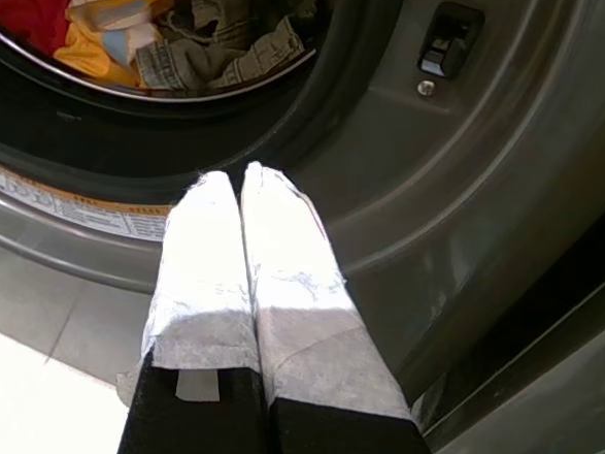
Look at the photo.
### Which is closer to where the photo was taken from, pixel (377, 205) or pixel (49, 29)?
Going with pixel (377, 205).

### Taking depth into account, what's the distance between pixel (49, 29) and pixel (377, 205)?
roughly 34.7 cm

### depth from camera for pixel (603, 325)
38.3 cm, roughly.

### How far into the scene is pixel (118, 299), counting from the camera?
About 53.4 cm from the camera.

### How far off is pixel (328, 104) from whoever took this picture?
Pixel (328, 104) sits about 35.0 cm away.

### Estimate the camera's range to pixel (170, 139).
About 46.5 cm.

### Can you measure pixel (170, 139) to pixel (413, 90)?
It comes to 19.9 cm.

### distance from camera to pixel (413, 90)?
Around 32.8 cm.

